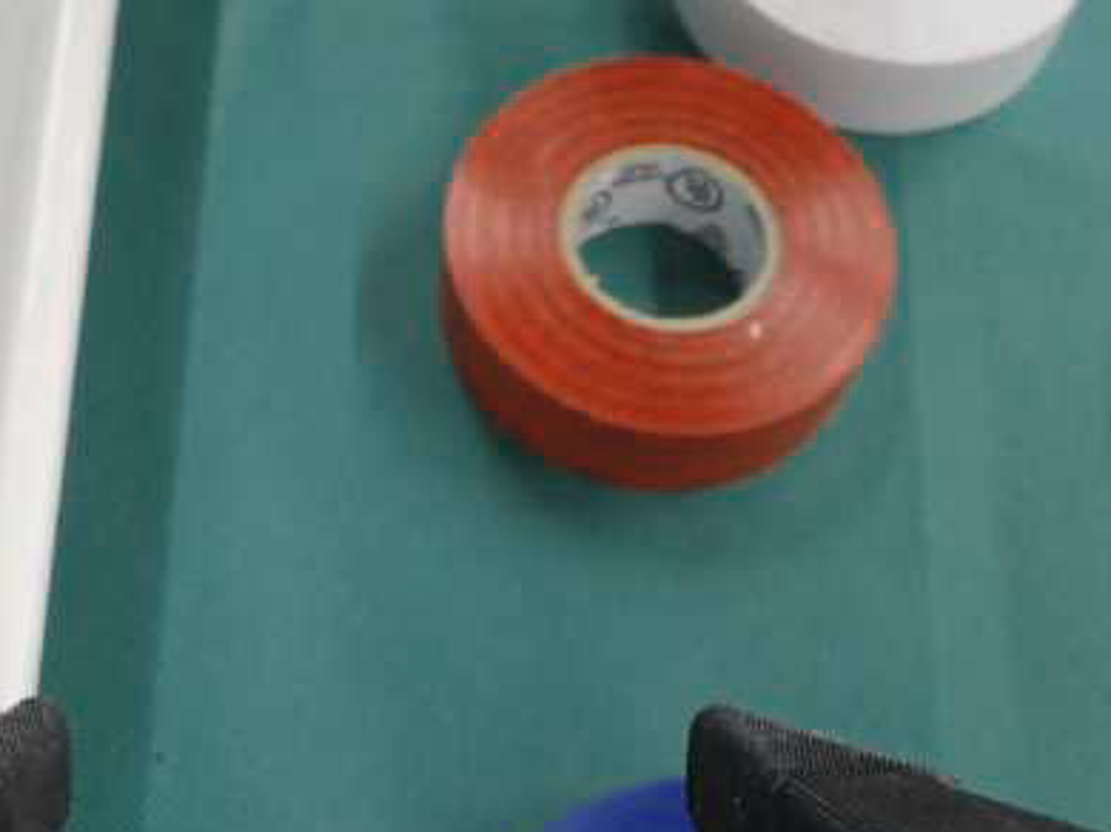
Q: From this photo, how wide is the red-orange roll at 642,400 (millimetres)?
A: The red-orange roll at 642,400: about 72 millimetres.
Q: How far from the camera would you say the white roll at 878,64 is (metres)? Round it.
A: The depth is 0.32 metres.
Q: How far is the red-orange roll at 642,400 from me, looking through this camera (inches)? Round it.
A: It's about 11 inches away.
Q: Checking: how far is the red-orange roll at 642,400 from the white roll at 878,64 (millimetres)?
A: Approximately 86 millimetres.
